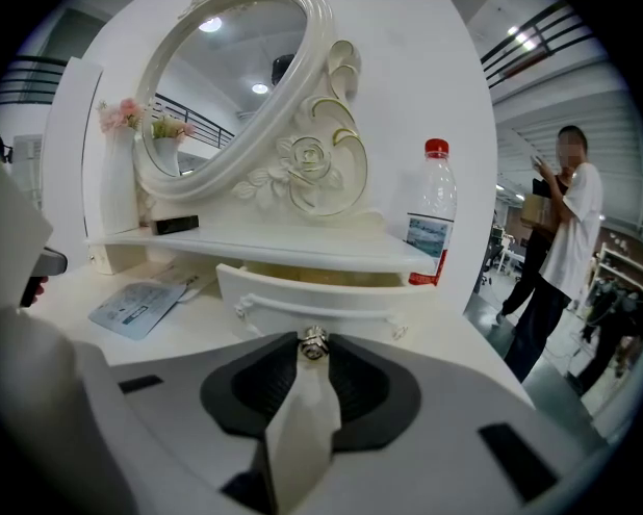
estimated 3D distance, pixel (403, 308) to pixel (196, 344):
7in
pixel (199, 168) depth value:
8in
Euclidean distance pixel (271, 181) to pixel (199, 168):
5in
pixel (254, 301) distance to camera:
4in
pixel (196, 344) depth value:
5in
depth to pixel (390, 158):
8in
